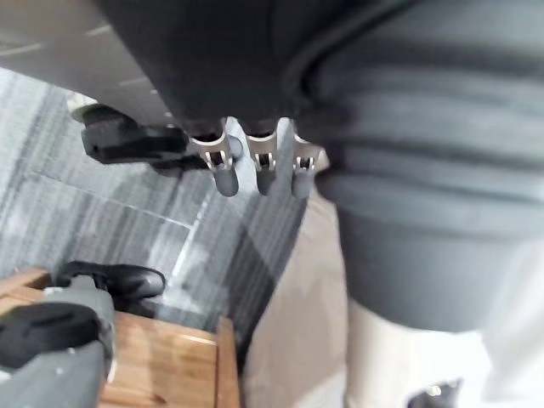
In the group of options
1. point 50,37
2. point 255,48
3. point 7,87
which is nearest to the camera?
point 255,48

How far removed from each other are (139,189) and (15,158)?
0.26 meters

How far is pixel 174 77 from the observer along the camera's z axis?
7.4 cm

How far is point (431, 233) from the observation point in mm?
60

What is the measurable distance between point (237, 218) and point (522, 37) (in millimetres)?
649

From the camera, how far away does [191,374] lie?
51.0 centimetres

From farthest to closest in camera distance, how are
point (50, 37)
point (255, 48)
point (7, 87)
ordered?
point (7, 87)
point (50, 37)
point (255, 48)

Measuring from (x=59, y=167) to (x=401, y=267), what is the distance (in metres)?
0.75

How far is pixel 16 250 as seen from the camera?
58.4 cm

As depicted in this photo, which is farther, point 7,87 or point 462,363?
point 7,87

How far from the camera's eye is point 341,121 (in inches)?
2.39

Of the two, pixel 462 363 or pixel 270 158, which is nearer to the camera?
pixel 462 363

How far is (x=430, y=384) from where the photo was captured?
7.7 cm

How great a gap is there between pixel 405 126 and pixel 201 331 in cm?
68.9

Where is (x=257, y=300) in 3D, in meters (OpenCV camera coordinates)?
(-0.060, 0.242, 0.704)

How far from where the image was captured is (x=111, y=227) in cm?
61.7

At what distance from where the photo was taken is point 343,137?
6.1 cm

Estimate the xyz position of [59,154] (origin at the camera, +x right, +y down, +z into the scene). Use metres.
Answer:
(-0.496, -0.130, 0.582)

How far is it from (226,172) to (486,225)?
12.3cm

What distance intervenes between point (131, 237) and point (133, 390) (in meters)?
0.33

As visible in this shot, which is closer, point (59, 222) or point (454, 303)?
point (454, 303)

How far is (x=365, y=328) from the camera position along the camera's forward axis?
81mm

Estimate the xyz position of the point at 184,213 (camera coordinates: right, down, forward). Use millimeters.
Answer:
(-237, 5, 645)
